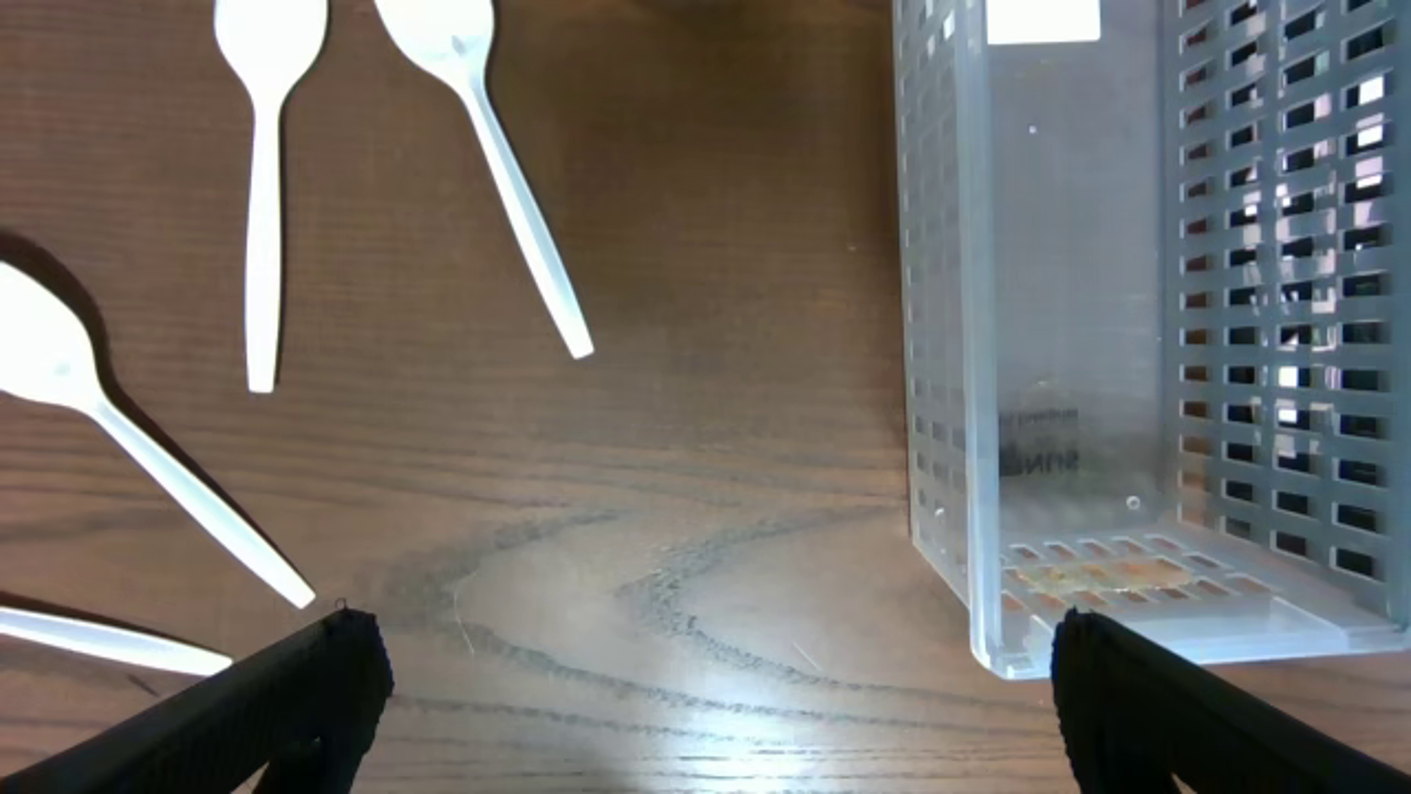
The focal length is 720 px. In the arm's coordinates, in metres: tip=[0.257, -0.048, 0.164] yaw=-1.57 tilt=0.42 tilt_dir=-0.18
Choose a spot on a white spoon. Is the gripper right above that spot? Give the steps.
White spoon: pixel (47, 349)
Spot straight below the gripper: (670, 467)
Error right in the picture ≈ -0.221 m
Error up in the picture ≈ 0.042 m
Picture right, in the arm's axes = (cos(yaw), sin(yaw)) = (cos(-1.57), sin(-1.57)) = (0.001, -1.000)
Picture up, in the arm's axes = (-sin(yaw), cos(yaw)) = (1.000, 0.001)
Move = error right * picture right + error up * picture up = -0.221 * (0.001, -1.000) + 0.042 * (1.000, 0.001) = (0.042, 0.221) m
Goal = tip + move = (0.257, -0.048) + (0.042, 0.221) = (0.299, 0.173) m
Distance to move = sqrt(0.042^2 + 0.221^2) = 0.225 m
Lined up (within 0.02 m)? 0.225 >= 0.02, so no
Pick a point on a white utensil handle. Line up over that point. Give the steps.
White utensil handle: pixel (208, 508)
Spot straight below the gripper: (670, 467)
Error right in the picture ≈ -0.171 m
Error up in the picture ≈ -0.015 m
Picture right, in the arm's axes = (cos(yaw), sin(yaw)) = (cos(-1.57), sin(-1.57)) = (0.001, -1.000)
Picture up, in the arm's axes = (-sin(yaw), cos(yaw)) = (1.000, 0.001)
Move = error right * picture right + error up * picture up = -0.171 * (0.001, -1.000) + (-0.015) * (1.000, 0.001) = (-0.015, 0.171) m
Goal = tip + move = (0.257, -0.048) + (-0.015, 0.171) = (0.242, 0.123) m
Distance to move = sqrt((-0.015)^2 + 0.171^2) = 0.172 m
Lined up before moving (within 0.02 m)? 0.172 >= 0.02, so no
